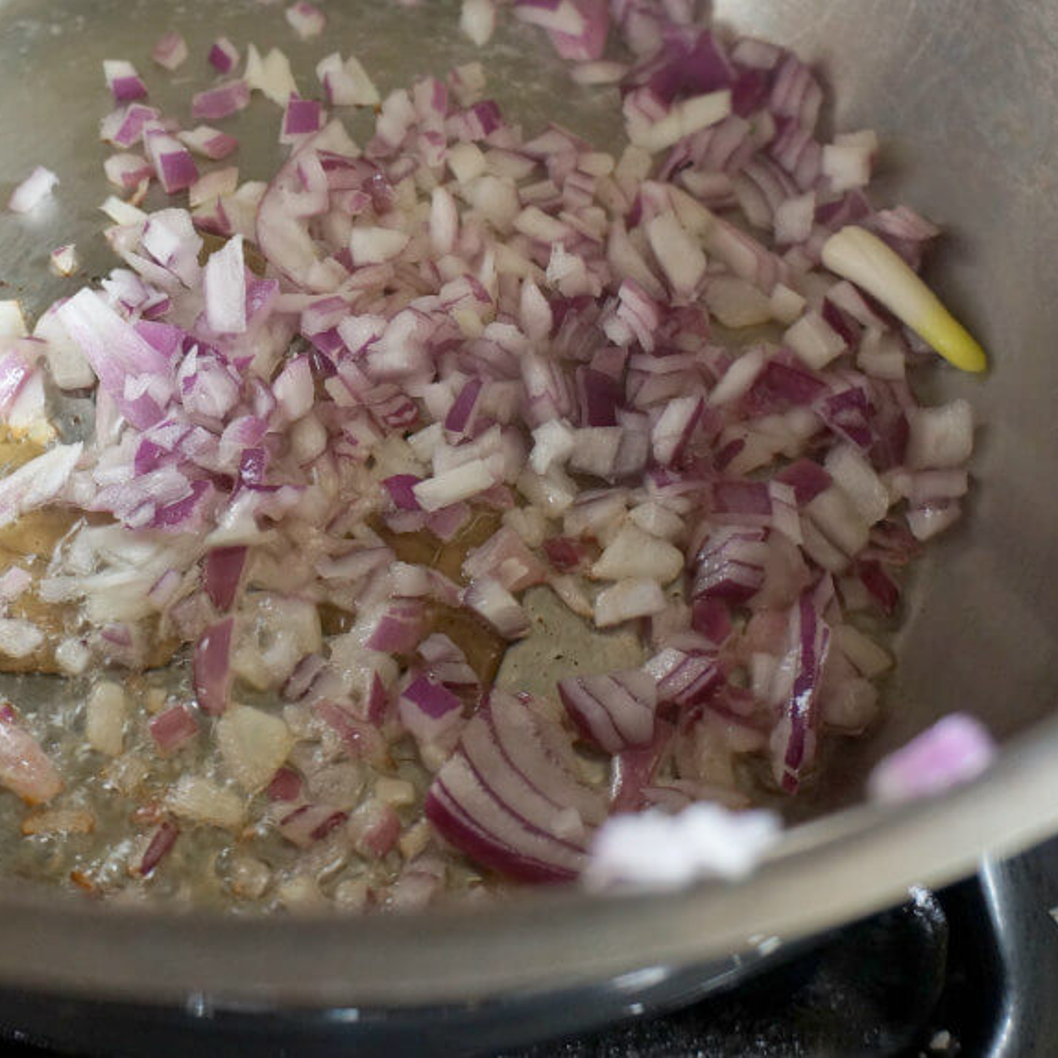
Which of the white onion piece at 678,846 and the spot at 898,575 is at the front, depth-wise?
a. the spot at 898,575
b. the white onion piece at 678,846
b.

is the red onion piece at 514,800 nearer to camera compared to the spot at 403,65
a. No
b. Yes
b.

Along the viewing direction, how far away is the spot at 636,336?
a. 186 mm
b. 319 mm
b.

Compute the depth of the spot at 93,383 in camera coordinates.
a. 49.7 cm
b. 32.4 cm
b.

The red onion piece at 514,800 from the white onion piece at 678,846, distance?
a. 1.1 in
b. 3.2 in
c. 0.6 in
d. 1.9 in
b.

